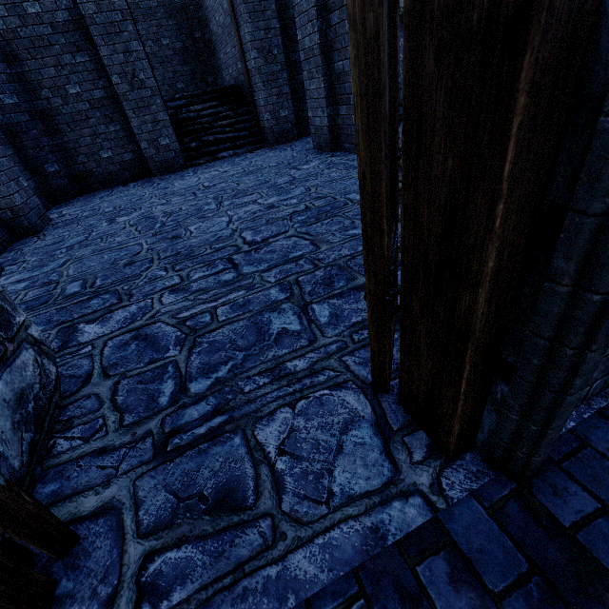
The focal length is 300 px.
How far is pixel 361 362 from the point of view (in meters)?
1.91

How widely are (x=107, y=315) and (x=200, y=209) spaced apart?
118 inches

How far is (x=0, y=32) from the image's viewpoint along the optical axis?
267 inches

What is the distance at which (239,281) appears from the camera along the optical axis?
3.02 m

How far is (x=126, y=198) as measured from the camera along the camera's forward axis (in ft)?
23.8

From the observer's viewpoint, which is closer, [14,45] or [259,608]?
[259,608]

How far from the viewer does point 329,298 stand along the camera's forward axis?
2.52 m

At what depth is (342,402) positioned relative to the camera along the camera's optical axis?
1.69 meters

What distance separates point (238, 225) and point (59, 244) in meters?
3.28

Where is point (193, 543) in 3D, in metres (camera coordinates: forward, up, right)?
(1.27, -1.00, -0.46)

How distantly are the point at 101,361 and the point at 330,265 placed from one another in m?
2.10

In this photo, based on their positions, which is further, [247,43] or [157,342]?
[247,43]

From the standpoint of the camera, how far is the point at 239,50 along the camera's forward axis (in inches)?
355

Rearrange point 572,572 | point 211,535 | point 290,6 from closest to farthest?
point 572,572
point 211,535
point 290,6

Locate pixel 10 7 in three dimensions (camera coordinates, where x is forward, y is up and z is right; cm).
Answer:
(667, 651, -643)

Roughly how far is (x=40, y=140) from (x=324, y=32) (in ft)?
24.0

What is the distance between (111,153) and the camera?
28.1 ft

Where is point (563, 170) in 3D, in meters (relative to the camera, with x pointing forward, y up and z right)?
(0.69, 0.30, 0.59)

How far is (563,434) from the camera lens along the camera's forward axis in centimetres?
137

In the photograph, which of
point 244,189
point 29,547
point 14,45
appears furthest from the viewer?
point 14,45

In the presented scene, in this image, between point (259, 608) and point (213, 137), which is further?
point (213, 137)

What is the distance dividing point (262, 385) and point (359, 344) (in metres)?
0.68

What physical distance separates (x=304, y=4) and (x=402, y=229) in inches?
305
